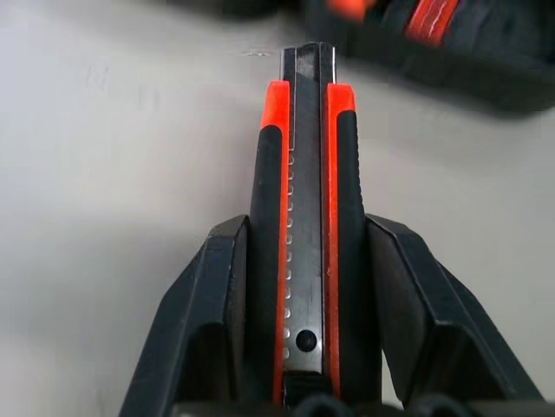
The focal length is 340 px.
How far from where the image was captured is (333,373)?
76 millimetres

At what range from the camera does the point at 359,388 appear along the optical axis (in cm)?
7.4

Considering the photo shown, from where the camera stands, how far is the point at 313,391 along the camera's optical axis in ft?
0.246

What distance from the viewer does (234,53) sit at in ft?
0.569

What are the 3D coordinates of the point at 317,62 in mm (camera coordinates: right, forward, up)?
(15, 126, 54)

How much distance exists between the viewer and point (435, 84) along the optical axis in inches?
6.31

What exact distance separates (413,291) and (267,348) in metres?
0.035

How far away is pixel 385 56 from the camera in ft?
0.515

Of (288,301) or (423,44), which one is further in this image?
(423,44)

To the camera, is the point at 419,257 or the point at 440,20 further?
the point at 440,20

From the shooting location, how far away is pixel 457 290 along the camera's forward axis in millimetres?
64

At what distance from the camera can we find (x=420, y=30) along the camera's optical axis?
0.559 feet

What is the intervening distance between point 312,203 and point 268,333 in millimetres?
36

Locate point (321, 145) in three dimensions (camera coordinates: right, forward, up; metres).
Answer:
(0.013, 0.103, 0.019)

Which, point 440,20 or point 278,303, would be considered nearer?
point 278,303

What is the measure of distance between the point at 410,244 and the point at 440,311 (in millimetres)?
16

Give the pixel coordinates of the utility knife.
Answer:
[306, 218]

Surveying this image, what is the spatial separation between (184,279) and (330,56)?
0.333 ft
